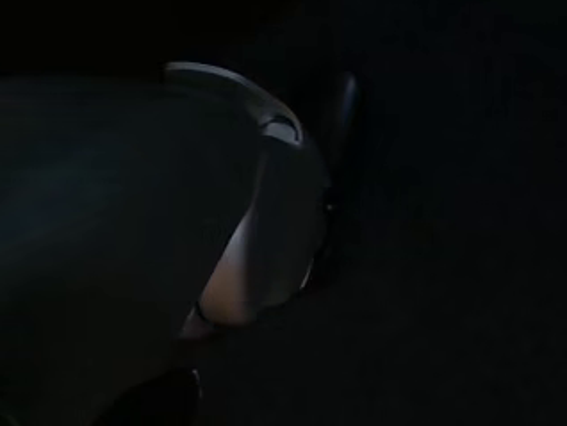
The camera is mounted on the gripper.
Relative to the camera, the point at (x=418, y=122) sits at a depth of 58 cm.
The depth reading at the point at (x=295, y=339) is 63 cm.
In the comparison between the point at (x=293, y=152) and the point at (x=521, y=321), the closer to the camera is the point at (x=293, y=152).
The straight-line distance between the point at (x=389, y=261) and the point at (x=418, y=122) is 12 cm.
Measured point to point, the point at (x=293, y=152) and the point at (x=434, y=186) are 14 cm apart.
